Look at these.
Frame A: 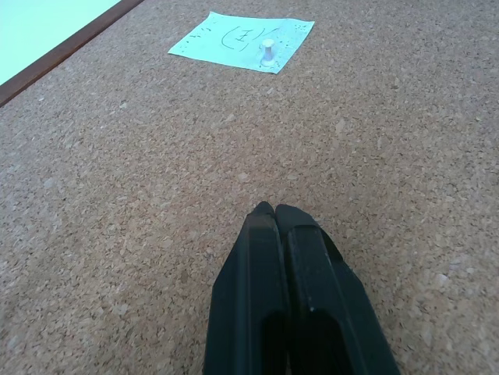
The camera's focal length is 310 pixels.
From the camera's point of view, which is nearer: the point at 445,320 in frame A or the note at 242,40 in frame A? The point at 445,320 in frame A
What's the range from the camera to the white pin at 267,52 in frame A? About 6.4in
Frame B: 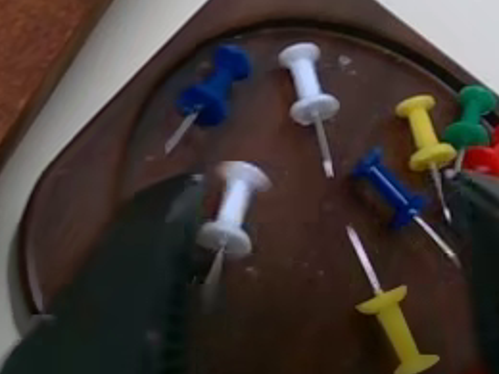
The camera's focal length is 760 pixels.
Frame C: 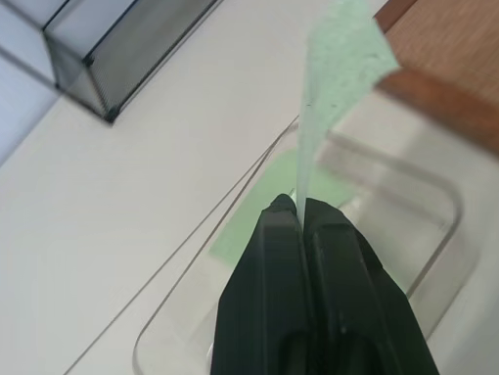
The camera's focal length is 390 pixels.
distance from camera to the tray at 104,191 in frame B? About 3.9in
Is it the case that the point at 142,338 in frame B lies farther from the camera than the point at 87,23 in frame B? Nope
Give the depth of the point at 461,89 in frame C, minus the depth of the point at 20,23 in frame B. 3.6in
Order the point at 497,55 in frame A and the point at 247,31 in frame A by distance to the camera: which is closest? The point at 497,55 in frame A
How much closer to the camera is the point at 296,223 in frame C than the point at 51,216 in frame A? 1.7in
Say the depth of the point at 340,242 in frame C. About 2.8in
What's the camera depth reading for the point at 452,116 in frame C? About 7.7in
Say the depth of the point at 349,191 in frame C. About 8.8in
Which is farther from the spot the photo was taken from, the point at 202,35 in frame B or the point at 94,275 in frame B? The point at 202,35 in frame B
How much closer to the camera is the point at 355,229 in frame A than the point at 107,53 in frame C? 16.2in
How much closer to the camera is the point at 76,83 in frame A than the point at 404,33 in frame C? 2.3in
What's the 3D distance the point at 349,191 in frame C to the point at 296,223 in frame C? About 6.0in
